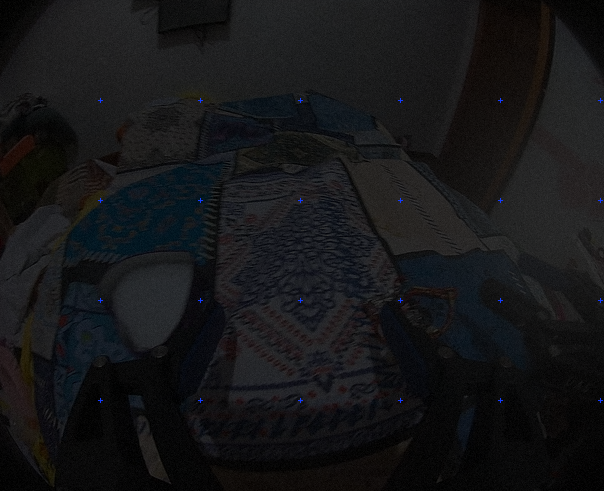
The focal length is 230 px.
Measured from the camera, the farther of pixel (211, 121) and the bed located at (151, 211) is pixel (211, 121).
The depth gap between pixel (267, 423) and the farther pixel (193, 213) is 16.1 cm.
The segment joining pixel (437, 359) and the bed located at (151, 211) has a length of 31.7 cm.
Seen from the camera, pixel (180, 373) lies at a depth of 6.0 cm.
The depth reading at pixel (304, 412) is 9.9 cm.
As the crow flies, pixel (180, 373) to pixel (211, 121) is 61.9 cm.
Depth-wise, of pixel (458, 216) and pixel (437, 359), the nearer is pixel (437, 359).
